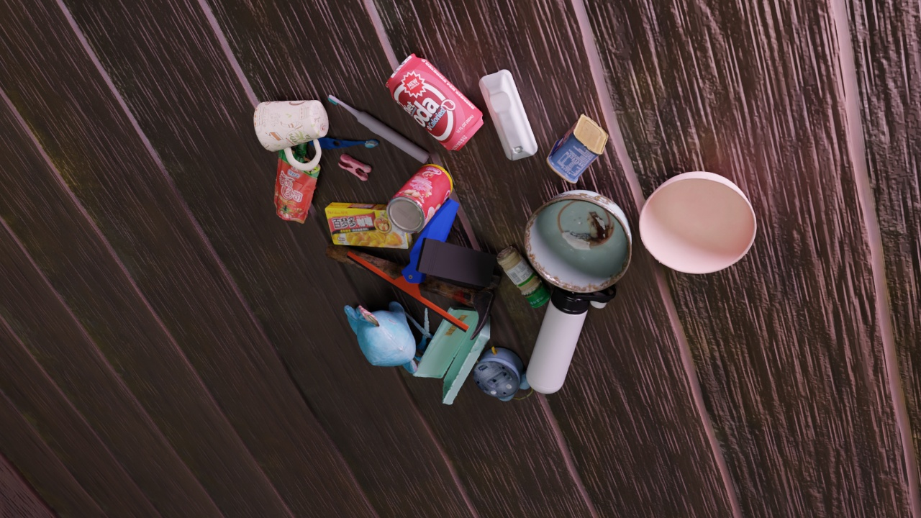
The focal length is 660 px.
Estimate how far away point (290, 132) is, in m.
1.049
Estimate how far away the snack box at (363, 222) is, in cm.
117.0
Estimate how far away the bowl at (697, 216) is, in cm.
92.9
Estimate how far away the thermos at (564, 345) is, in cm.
112.9
